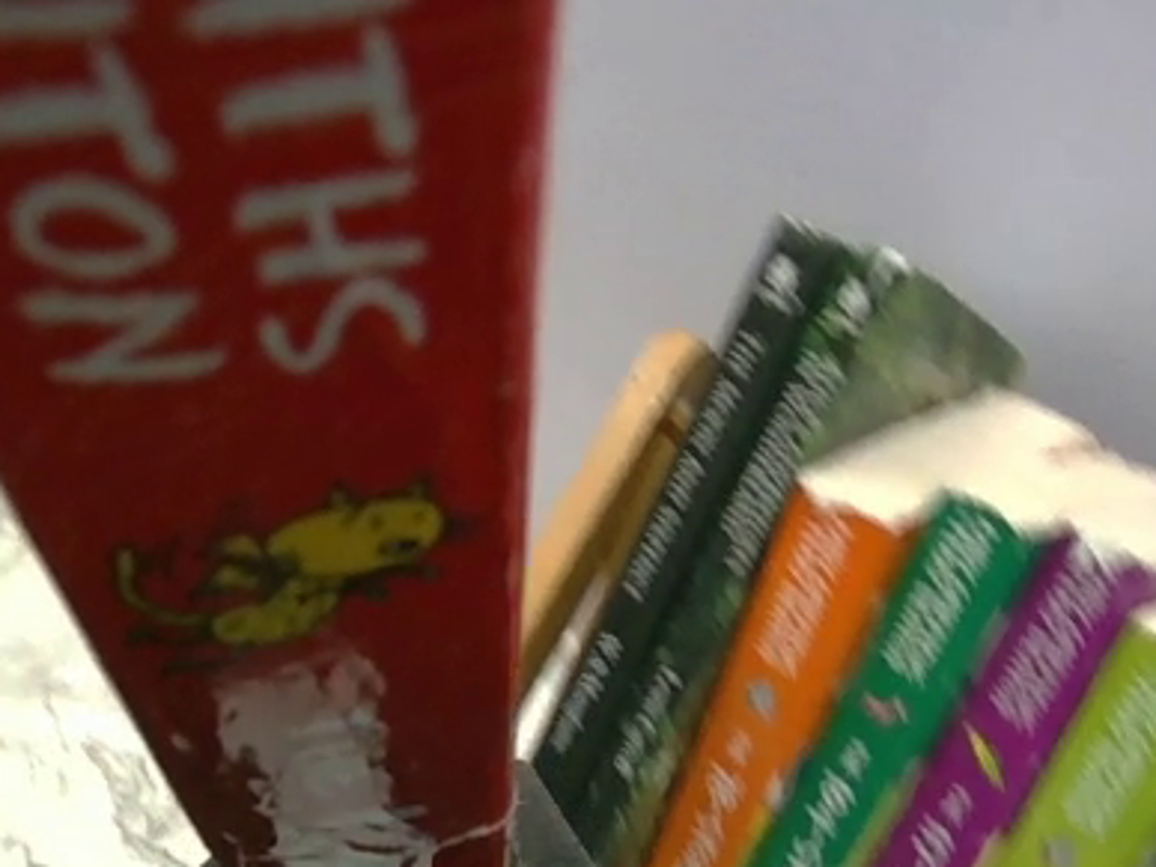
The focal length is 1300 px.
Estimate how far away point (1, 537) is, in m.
0.618
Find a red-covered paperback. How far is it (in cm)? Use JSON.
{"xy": [168, 114], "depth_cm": 3.6}
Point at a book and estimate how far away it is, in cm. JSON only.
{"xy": [868, 493], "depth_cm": 28.6}
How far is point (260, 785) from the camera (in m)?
0.069
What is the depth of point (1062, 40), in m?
0.375
